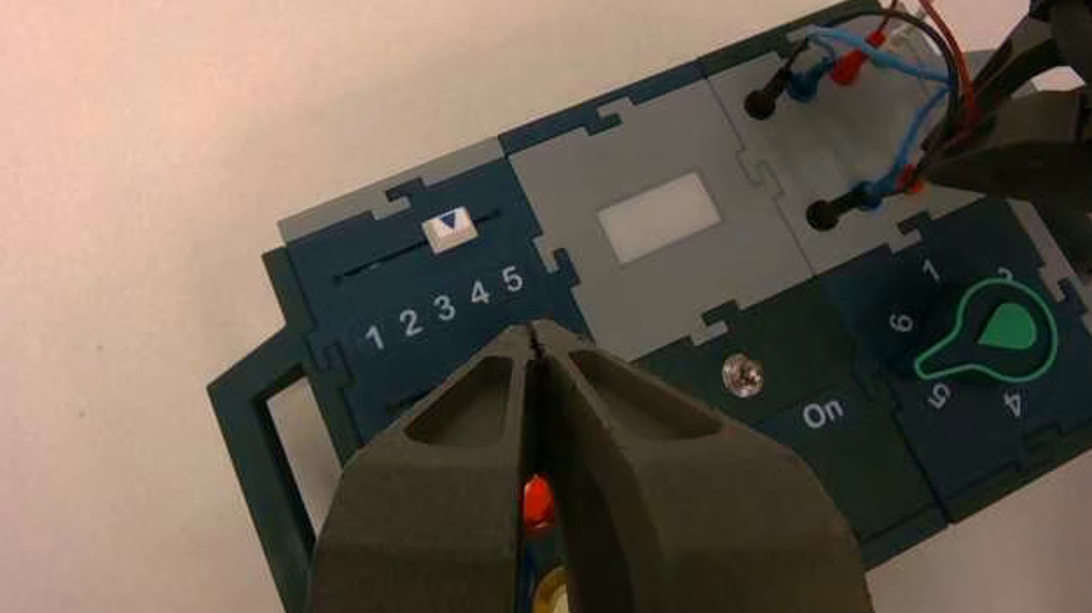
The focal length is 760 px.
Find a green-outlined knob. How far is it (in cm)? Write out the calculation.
Location: (1000, 343)
Edges: (984, 377), (988, 279)
Span in the image = sqrt((988 - 984)^2 + (377 - 279)^2) = 98 px
True span ≈ 4.0 cm
Distance from the camera = focal length * true span / span in the image = 760 * 4.0 / 98 = 31.0 cm
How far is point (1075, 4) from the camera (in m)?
0.17
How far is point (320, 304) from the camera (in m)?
0.30
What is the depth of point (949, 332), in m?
0.30
